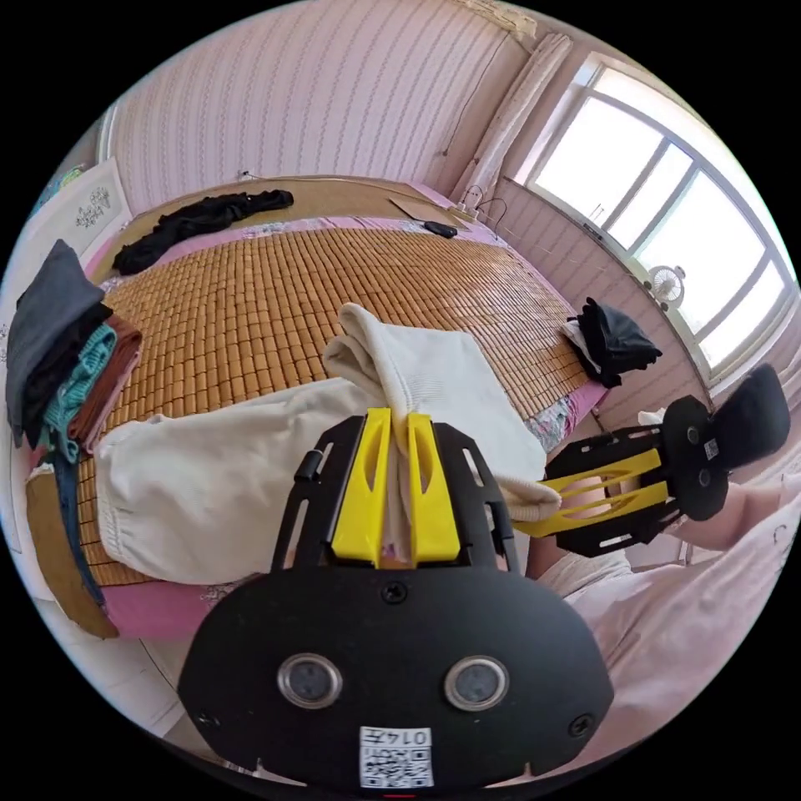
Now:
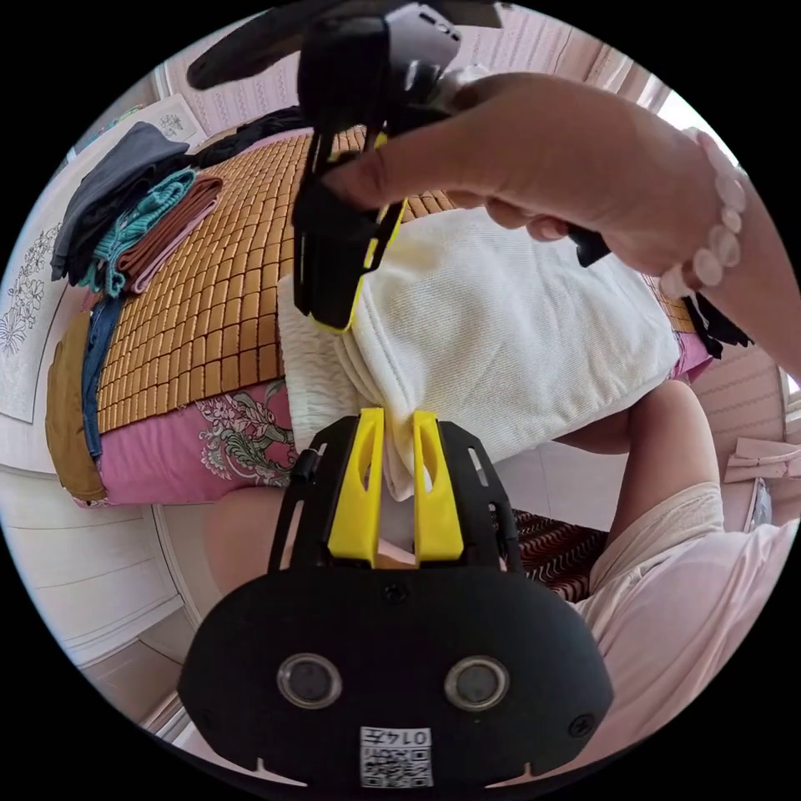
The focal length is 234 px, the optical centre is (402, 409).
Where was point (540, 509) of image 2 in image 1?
hidden
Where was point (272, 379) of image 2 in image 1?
hidden
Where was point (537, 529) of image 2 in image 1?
hidden
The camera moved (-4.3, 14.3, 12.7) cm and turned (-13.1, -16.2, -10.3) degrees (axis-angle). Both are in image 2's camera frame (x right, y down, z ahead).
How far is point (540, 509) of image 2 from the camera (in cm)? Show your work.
Same point in image 1: hidden, so can't triangulate
Depth ≈ 76.6 cm
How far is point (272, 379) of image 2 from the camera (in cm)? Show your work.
Same point in image 1: hidden, so can't triangulate
Depth ≈ 23.2 cm
